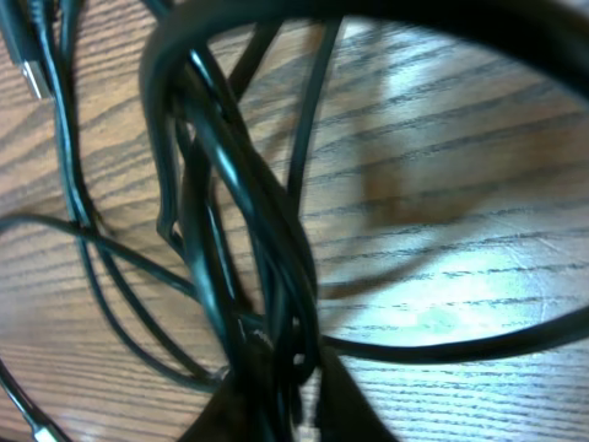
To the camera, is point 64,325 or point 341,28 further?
point 64,325

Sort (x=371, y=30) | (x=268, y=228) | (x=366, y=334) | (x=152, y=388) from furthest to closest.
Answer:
(x=152, y=388)
(x=366, y=334)
(x=371, y=30)
(x=268, y=228)

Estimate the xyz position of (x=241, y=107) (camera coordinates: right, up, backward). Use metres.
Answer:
(-0.017, 0.037, -0.129)

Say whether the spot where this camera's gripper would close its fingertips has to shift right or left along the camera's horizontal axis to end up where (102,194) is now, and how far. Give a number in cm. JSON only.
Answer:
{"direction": "left", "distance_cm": 8.0}

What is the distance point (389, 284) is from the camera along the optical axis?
0.132m

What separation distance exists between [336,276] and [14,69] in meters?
0.151

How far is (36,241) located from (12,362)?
0.338ft

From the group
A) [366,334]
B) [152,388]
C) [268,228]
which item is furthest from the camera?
[152,388]

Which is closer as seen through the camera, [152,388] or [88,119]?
[88,119]

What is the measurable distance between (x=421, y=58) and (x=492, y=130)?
2.7 cm

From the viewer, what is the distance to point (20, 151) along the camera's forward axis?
17.5cm

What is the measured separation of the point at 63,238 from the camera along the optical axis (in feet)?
0.605

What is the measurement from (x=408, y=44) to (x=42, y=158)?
0.508ft

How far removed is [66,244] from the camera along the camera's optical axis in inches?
7.29

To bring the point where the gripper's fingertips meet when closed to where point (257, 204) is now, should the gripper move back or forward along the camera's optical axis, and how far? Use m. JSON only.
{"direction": "back", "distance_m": 0.017}

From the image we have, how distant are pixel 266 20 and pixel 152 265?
0.107 meters

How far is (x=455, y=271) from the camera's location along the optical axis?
0.400ft

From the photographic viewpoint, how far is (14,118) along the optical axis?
0.552 ft

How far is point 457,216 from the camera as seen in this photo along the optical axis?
11.6 centimetres

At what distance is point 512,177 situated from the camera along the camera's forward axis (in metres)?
0.107

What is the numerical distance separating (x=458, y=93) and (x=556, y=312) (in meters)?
0.070

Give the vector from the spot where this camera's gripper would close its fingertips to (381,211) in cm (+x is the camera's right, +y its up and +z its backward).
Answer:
(2.6, 3.7, -2.9)

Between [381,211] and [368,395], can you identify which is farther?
[368,395]

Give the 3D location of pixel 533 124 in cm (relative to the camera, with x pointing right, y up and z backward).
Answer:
(6.1, 2.5, -10.1)

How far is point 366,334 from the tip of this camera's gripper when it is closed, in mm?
54

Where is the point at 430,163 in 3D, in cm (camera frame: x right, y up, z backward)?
(3.9, 1.6, -11.4)

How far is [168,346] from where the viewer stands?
0.184 metres
